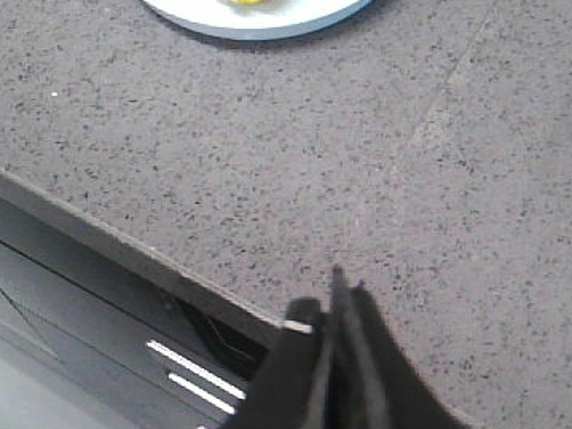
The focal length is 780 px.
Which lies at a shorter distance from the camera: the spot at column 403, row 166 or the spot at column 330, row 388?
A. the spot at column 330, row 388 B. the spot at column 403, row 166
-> A
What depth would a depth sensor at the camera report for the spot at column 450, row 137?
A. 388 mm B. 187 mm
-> A
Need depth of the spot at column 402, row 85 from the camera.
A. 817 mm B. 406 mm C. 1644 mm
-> B
